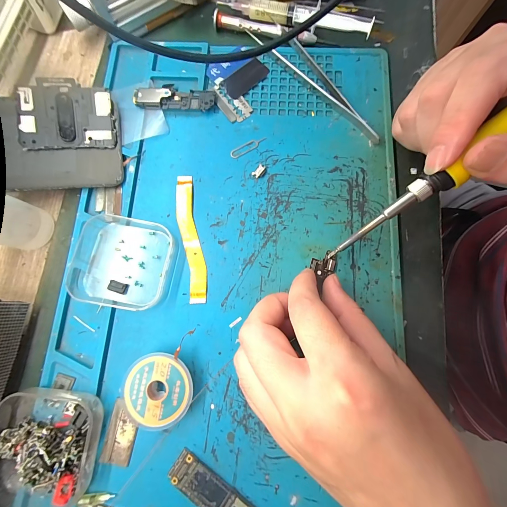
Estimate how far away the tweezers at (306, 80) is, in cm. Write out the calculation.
Edge pixels: (248, 31), (372, 143)
True size across the line of sight ≈ 14.3 cm
Apparent size = √((372 - 248)² + (143 - 31)²) = 167 px
Focal length ≈ 240 px
Distance = focal length × true size / apparent size = 240 × 14.3 / 167 = 20.6 cm
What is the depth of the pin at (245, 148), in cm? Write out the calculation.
Edge pixels: (230, 156), (264, 138)
True size across the line of sight ≈ 3.3 cm
Apparent size = √((264 - 230)² + (156 - 138)²) = 38 px
Distance = focal length × true size / apparent size = 240 × 3.3 / 38 = 20.8 cm
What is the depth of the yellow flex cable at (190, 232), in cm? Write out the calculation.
Edge pixels: (181, 175), (201, 303)
True size across the line of sight ≈ 9.9 cm
Apparent size = √((201 - 181)² + (303 - 175)²) = 130 px
Distance = focal length × true size / apparent size = 240 × 9.9 / 130 = 18.3 cm
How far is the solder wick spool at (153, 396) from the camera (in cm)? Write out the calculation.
Edge pixels: (157, 352), (157, 430)
True size across the line of sight ≈ 5.2 cm
Apparent size = 430 - 352 = 78 px
Distance = focal length × true size / apparent size = 240 × 5.2 / 78 = 16.0 cm
